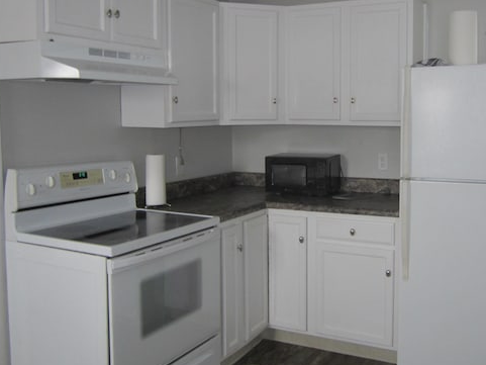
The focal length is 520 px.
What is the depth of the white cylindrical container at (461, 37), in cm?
273.6
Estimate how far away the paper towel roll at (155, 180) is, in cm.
290.0
